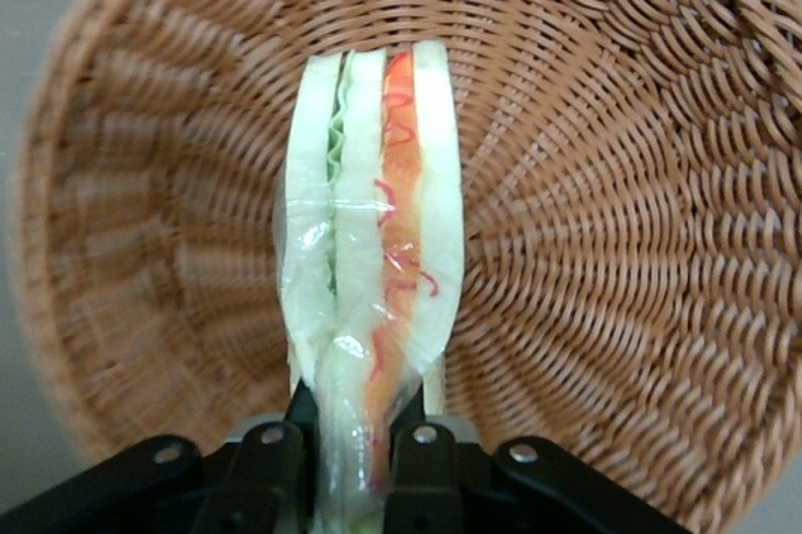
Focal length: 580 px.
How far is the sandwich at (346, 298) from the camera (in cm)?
15.1
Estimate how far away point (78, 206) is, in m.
0.21
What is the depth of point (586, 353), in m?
0.25
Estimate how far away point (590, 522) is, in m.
0.09
